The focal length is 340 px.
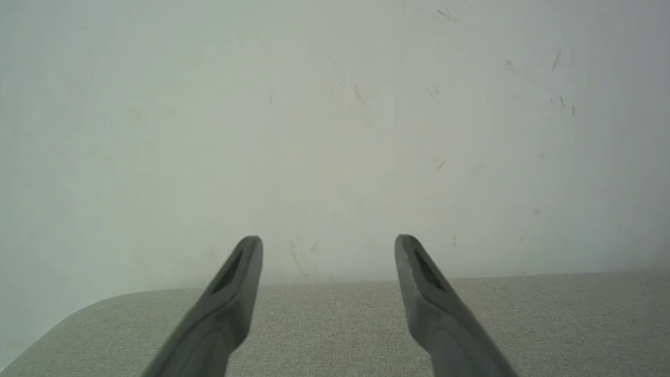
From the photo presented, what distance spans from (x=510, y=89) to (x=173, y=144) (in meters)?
0.486

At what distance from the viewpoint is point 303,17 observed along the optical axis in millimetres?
451

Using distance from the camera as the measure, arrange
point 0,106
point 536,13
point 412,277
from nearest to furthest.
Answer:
point 412,277 < point 536,13 < point 0,106

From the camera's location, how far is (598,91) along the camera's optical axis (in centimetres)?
45.5

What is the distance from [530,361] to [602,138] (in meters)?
0.370

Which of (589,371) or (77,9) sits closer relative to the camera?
(589,371)

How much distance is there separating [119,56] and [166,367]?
0.536 m

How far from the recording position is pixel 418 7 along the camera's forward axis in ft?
1.443

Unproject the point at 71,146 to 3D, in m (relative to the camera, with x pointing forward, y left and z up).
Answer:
(0.519, 0.401, 0.064)

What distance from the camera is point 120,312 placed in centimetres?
40.7

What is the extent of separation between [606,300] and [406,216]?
27.1 cm

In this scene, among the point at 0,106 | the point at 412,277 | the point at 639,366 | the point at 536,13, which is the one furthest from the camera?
the point at 0,106

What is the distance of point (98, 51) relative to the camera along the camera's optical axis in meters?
0.475

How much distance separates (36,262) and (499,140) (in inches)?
31.78

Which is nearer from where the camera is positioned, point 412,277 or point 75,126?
point 412,277

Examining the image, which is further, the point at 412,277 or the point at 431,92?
the point at 431,92

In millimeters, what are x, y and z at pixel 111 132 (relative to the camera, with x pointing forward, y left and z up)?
(511, 331, 83)

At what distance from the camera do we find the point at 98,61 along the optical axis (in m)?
0.480

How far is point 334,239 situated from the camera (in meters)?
0.546

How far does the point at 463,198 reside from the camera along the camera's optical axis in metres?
0.513

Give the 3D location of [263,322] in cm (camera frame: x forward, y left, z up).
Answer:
(35.4, 7.7, -14.5)

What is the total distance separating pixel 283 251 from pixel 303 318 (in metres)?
0.213

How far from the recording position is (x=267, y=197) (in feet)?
1.741
